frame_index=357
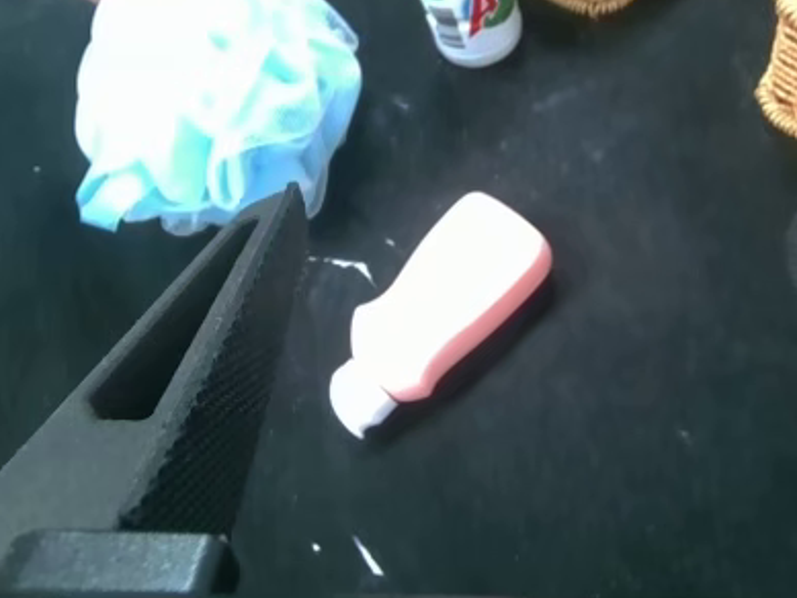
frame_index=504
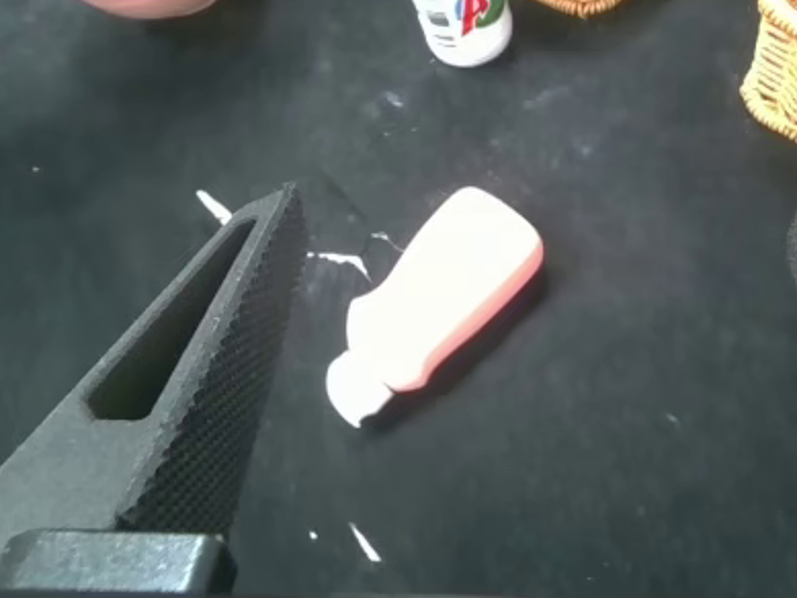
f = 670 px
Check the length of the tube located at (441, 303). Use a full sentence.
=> Taking its longest dimension, the tube located at (441, 303) measures about 0.116 metres.
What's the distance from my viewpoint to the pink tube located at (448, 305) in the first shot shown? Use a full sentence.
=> The pink tube located at (448, 305) in the first shot shown lies at roughly 0.286 metres from the camera.
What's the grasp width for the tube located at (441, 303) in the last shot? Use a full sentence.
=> The breadth of the tube located at (441, 303) in the last shot is about 0.045 metres.
